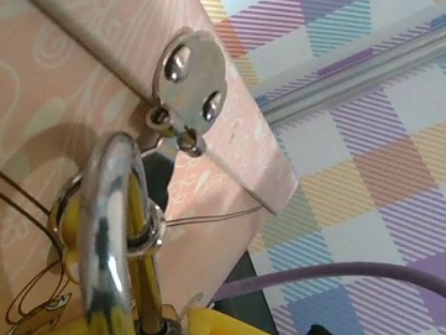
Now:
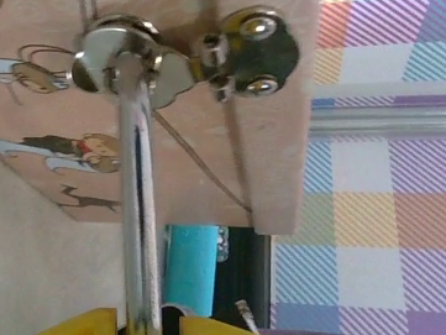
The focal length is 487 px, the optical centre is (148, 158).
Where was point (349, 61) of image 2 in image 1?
[258, 61]
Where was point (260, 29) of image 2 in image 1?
moved
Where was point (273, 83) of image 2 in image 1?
moved
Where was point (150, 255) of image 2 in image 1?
moved
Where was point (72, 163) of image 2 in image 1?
out of view
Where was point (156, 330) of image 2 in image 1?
moved
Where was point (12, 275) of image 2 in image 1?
out of view
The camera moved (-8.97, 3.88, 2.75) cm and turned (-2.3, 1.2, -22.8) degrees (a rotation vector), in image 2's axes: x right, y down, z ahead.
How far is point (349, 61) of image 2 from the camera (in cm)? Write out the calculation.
Same point in image 1: (258, 61)
Lens distortion: small
Corrected for the turn = (258, 61) rotated by (2.3, -1.2, 22.8) degrees = (281, 90)
Parallax in x = 281 − 349 = -68 px
Pixels from centre = 281 − 148 = 133 px
Depth = (focal length × move right − pixels from centre × move ahead) ÷ parallax = (487 × (-8.97) − 133 × 2.75) ÷ (-68) = (-4368.39 − 365.75) ÷ (-68) = -4734.14 ÷ (-68) = 69.6 cm
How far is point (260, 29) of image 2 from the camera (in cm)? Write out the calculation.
Same point in image 1: it moved, so can't triangulate
Estimated depth ≈ 7.6 cm
